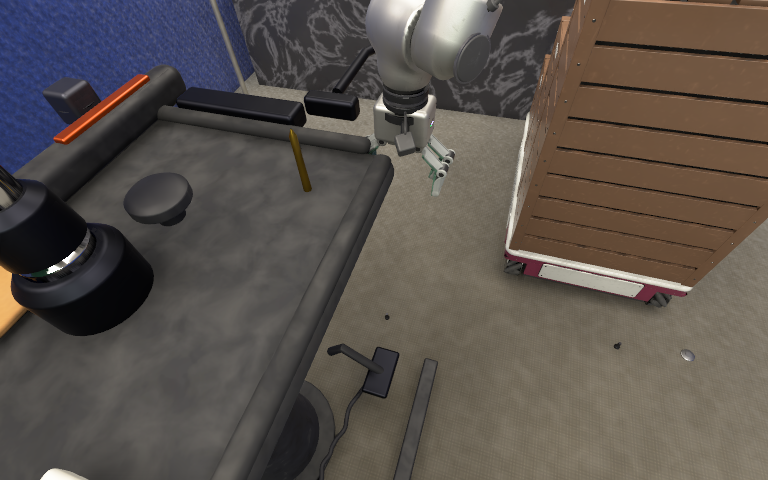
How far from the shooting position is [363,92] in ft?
6.608

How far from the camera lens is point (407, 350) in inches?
46.09

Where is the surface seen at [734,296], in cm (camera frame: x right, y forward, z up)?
(111.1, 122.8, -17.9)

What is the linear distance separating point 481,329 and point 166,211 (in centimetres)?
100.0

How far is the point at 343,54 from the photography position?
1885 millimetres

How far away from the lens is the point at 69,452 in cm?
34.7

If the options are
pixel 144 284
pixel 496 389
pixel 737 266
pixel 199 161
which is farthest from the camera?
pixel 737 266

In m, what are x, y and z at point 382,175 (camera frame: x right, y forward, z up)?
(-0.002, 0.529, 0.088)

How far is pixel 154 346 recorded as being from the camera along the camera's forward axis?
16.02 inches

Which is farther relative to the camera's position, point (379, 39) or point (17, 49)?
point (17, 49)

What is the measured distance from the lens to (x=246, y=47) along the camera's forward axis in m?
2.169

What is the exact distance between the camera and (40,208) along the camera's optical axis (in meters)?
0.337

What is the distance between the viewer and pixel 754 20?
23.89 inches

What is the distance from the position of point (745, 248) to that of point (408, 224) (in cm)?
116.8

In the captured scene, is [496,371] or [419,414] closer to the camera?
[419,414]

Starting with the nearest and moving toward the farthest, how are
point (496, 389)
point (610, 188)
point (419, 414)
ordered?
point (610, 188), point (419, 414), point (496, 389)

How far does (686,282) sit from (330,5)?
5.614ft

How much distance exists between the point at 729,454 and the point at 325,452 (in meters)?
1.009

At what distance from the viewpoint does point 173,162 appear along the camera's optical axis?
1.958 ft

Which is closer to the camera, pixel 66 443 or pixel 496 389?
pixel 66 443

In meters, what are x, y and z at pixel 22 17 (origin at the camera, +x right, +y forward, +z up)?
(-1.096, 1.175, 0.675)

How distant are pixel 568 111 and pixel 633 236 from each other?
424mm

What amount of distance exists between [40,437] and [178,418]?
0.126 metres
